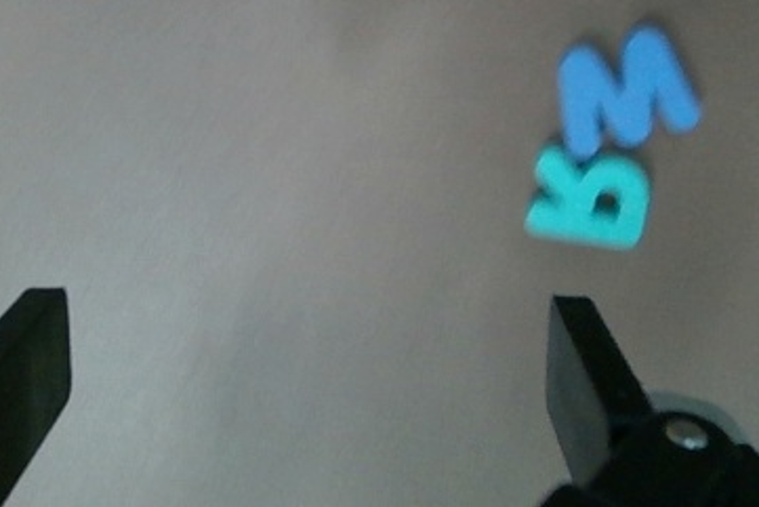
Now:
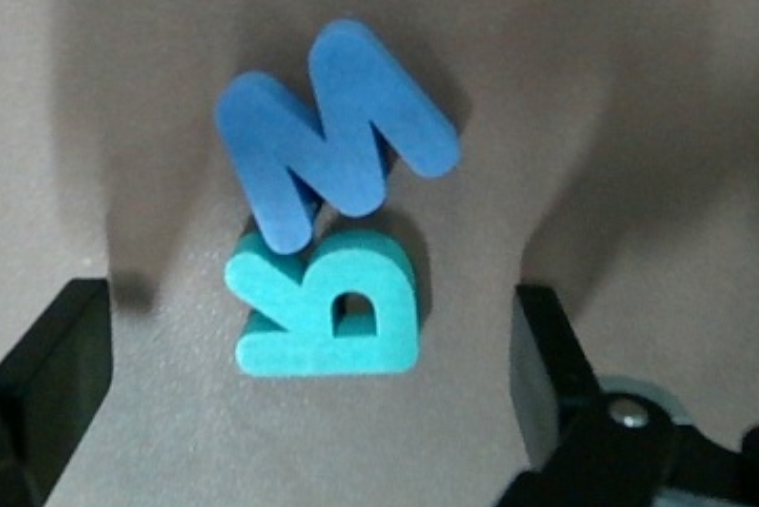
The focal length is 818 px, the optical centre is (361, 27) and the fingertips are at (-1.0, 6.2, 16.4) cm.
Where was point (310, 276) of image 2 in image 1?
[587, 177]
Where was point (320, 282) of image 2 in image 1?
[591, 182]
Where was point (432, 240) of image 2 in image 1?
[660, 172]
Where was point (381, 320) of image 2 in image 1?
[622, 214]
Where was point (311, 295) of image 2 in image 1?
[584, 189]
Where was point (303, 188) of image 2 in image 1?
[599, 121]
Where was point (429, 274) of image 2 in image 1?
[654, 192]
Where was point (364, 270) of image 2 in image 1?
[619, 180]
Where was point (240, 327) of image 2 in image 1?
[525, 204]
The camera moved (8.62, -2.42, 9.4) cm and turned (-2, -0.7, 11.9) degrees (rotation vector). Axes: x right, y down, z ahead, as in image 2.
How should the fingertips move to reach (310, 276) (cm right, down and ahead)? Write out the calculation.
Same point in image 1: (587, 177)
Lens distortion: small
Corrected for the turn = (587, 177) rotated by (2, 0.7, -11.9) degrees = (620, 98)
Parallax in x = 620 − 310 = 310 px
Pixels from centre = 620 − 361 = 259 px
Depth = (focal length × move right − pixels from centre × move ahead) / parallax = (818 × 8.62 − 259 × 9.4) / 310 = (7051.16 − 2434.6) / 310 = 4616.56 / 310 = 14.9 cm
Right of the camera = (x − centre x) × depth / focal length = (310 − 361) × 14.9 / 818 = -0.9 cm
Down from the camera = (y − centre y) × depth / focal length = (276 − 27) × 14.9 / 818 = 4.5 cm
Offset = (right, down, depth) − fingertips = (-0.9, 4.5, 14.9) − (-1.0, 6.2, 16.4) = (0.1, -1.7, -1.5) cm
Between the fingers? no
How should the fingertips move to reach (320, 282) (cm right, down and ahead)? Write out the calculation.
Same point in image 1: (591, 182)
Lens distortion: small
Corrected for the turn = (591, 182) rotated by (2, 0.7, -11.9) degrees = (625, 102)
Parallax in x = 625 − 320 = 305 px
Pixels from centre = 625 − 361 = 264 px
Depth = (focal length × move right − pixels from centre × move ahead) / parallax = (818 × 8.62 − 264 × 9.4) / 305 = (7051.16 − 2481.6) / 305 = 4569.56 / 305 = 15.0 cm
Right of the camera = (x − centre x) × depth / focal length = (320 − 361) × 15.0 / 818 = -0.8 cm
Down from the camera = (y − centre y) × depth / focal length = (282 − 27) × 15.0 / 818 = 4.7 cm
Offset = (right, down, depth) − fingertips = (-0.8, 4.7, 15.0) − (-1.0, 6.2, 16.4) = (0.2, -1.5, -1.4) cm
Between the fingers? maybe
